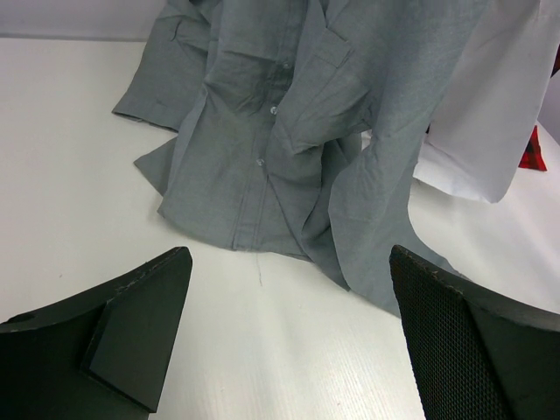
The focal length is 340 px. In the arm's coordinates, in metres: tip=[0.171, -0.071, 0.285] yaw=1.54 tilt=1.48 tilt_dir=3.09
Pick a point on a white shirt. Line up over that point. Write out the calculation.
White shirt: pixel (490, 114)
Going straight down, the gripper lands at: (232, 367)
Offset right in the image ≈ 0.302 m
Offset up in the image ≈ 0.296 m
Image right, in the arm's axes = (cos(yaw), sin(yaw)) = (cos(1.54), sin(1.54)) = (0.031, 1.000)
Image up, in the arm's axes = (-sin(yaw), cos(yaw)) = (-1.000, 0.031)
Move = offset right × image right + offset up × image up = 0.302 × (0.031, 1.000) + 0.296 × (-1.000, 0.031) = (-0.287, 0.311) m
Goal = tip + move = (0.171, -0.071) + (-0.287, 0.311) = (-0.116, 0.240) m
Length of the move = √((-0.287)² + 0.311²) = 0.423 m
Lined up to begin with (within 0.02 m)? 0.423 ≥ 0.02, so no
